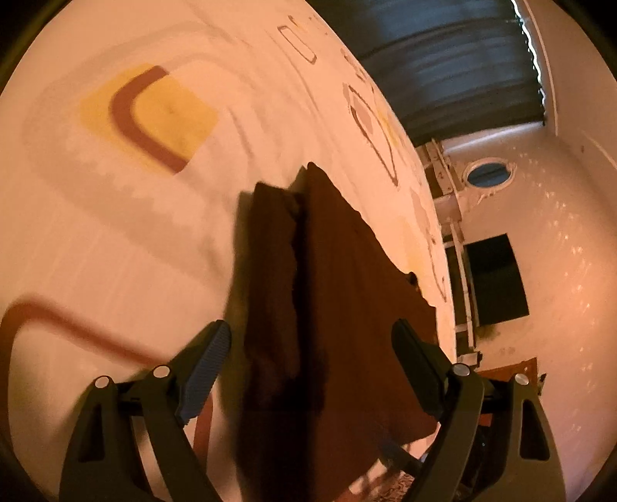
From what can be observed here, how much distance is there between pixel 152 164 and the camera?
9.3 centimetres

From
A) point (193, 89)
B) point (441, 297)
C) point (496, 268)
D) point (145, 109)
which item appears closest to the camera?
point (145, 109)

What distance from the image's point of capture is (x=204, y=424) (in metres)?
0.082

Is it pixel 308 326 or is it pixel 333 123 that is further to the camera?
pixel 333 123

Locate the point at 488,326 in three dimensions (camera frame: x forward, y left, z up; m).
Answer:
(1.619, -1.612, -0.616)

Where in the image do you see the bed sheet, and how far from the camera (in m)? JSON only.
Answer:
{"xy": [116, 232], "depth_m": 0.074}

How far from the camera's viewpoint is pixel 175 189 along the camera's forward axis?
0.102m

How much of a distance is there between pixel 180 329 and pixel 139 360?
0.024 metres

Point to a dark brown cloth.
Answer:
[347, 309]

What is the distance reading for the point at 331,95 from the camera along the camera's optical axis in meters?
0.337

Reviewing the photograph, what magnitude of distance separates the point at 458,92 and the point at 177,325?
3368 mm

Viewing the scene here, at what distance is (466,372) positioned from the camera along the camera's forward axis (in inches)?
2.55

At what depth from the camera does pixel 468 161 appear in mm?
2416

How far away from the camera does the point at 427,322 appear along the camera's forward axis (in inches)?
14.79

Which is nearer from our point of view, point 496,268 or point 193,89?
point 193,89

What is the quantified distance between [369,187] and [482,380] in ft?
1.048

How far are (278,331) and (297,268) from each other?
0.044m

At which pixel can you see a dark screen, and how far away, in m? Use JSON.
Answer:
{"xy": [498, 278], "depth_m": 1.578}

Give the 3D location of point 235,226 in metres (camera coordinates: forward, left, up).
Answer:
(0.129, 0.043, 0.018)

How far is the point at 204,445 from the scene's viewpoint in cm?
7.6
